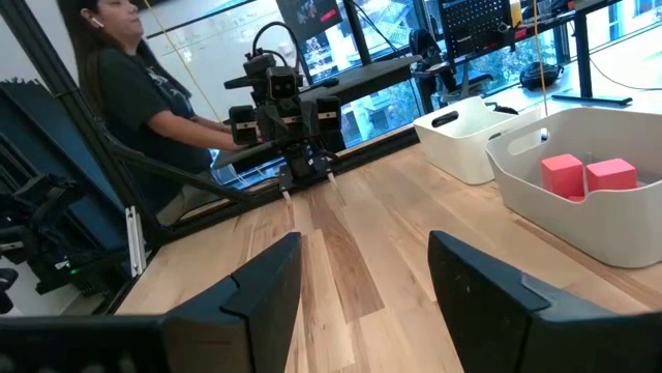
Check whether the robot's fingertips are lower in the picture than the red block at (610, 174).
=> Yes.
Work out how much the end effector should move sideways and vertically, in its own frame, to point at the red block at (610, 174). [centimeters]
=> Right by 23.8 cm; down by 3.9 cm.
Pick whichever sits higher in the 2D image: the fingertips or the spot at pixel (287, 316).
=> The fingertips.
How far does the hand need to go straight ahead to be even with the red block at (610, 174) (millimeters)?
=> About 191 mm.
